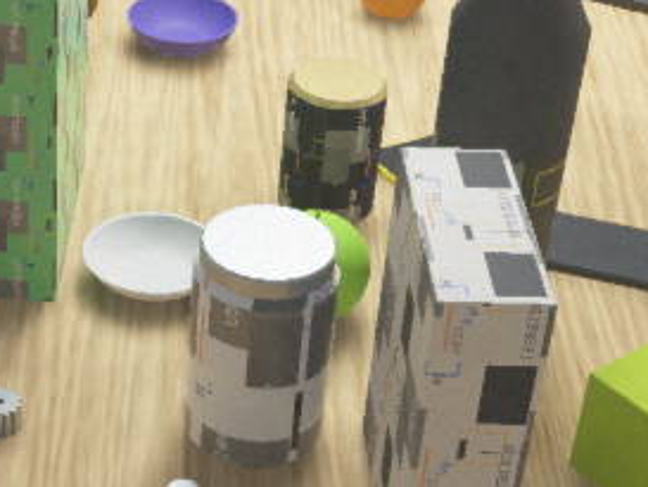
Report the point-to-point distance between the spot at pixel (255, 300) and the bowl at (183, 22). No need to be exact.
0.6 m.
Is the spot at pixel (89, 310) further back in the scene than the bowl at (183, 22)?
No.
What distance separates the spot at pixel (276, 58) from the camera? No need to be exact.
1.5 m.
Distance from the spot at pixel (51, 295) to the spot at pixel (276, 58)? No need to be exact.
0.4 m.
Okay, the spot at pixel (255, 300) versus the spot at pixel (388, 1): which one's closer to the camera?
The spot at pixel (255, 300).
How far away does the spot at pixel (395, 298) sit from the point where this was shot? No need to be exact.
1.0 m.
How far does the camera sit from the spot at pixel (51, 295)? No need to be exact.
1.2 m.
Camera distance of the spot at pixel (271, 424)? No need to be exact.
1.1 m.
